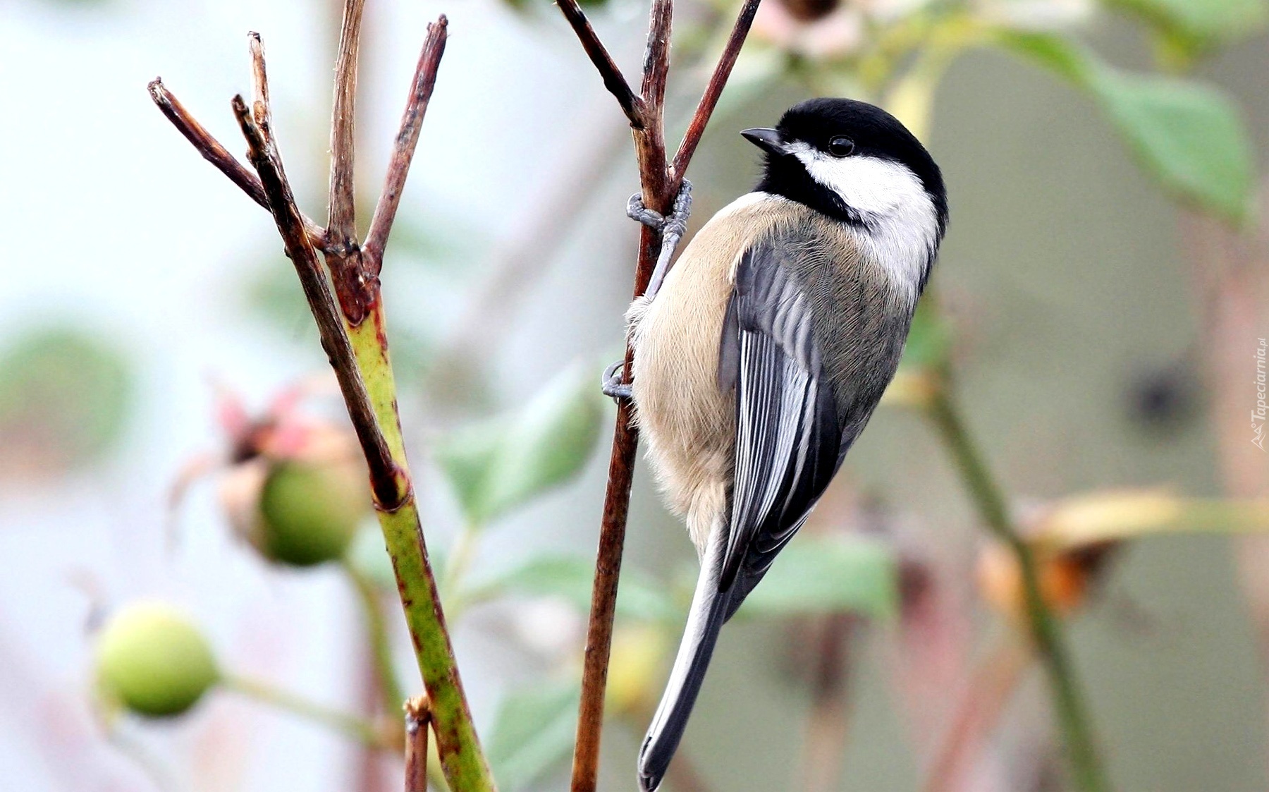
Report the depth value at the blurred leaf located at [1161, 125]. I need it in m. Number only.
0.346
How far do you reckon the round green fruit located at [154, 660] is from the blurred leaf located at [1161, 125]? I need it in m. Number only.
0.205
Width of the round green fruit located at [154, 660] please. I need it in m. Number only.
0.018
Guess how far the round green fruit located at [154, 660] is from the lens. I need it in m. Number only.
0.310
